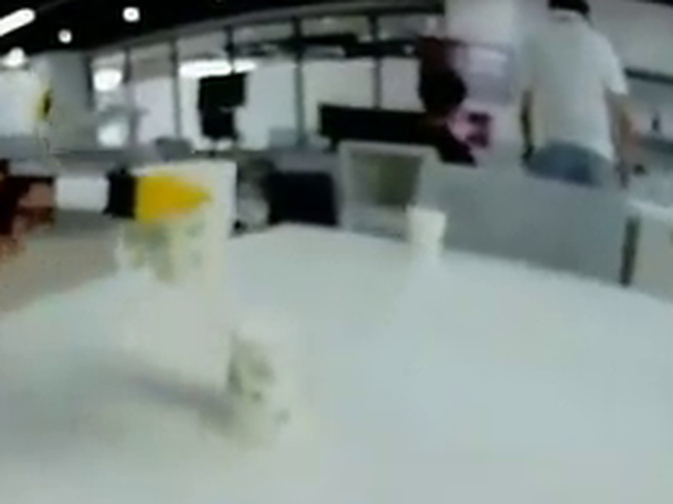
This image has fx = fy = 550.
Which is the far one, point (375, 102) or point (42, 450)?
Point (375, 102)
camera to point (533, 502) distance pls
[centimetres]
34 cm
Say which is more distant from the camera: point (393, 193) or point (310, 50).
Point (310, 50)
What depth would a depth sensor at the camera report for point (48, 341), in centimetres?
56 cm
